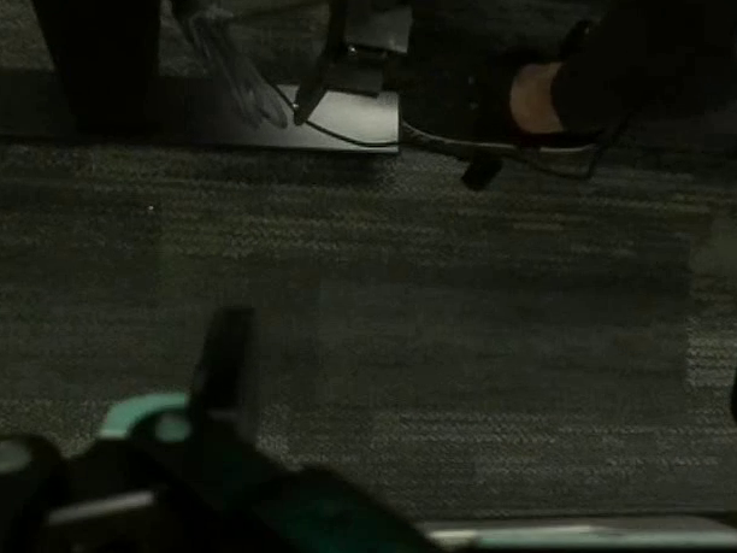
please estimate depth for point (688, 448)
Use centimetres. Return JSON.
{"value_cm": 99.9}
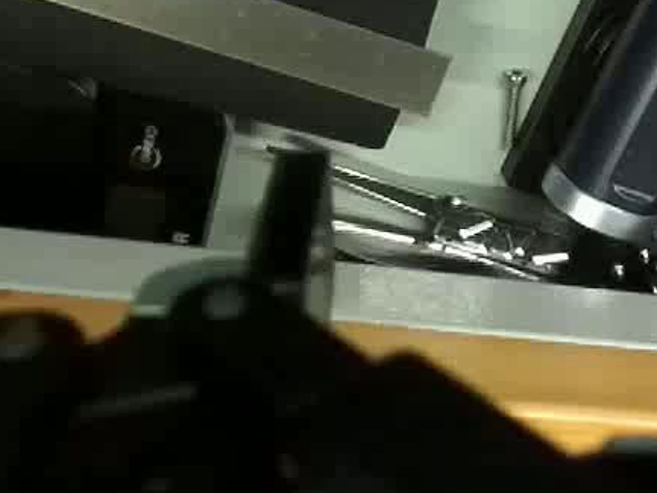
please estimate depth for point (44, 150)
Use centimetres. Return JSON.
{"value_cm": 42.0}
